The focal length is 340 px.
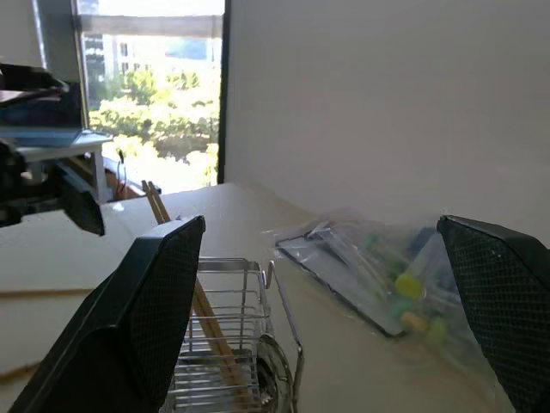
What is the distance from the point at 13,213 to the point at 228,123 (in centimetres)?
100.5

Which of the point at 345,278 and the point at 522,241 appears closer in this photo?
the point at 522,241

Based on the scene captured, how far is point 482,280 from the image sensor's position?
80 millimetres

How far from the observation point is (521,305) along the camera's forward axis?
0.224 ft

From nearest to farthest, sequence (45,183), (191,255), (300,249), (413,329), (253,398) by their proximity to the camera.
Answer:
(191,255) → (45,183) → (253,398) → (413,329) → (300,249)

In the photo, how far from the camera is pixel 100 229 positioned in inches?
8.83

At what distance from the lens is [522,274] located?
0.223 feet

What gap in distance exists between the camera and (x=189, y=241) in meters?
0.089

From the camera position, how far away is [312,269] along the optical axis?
0.586m

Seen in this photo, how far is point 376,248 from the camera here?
0.559 meters

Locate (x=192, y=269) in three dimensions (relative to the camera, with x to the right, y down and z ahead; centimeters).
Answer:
(-2.0, 1.7, 9.0)

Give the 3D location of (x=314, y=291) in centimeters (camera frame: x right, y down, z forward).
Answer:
(7.2, 13.9, 55.1)

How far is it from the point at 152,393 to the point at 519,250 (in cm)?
8.1

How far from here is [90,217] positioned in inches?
8.91

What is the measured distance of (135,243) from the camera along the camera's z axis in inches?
2.96

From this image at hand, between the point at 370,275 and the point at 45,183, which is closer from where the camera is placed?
the point at 45,183

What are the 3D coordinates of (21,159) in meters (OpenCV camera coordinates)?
(-0.176, -0.033, 0.237)

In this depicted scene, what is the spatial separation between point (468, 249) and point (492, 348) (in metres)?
0.024

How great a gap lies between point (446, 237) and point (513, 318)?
0.032 m

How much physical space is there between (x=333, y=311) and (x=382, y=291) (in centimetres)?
7.9

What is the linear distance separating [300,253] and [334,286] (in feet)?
0.334

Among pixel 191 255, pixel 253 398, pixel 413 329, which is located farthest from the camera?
pixel 413 329

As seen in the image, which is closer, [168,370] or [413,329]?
[168,370]
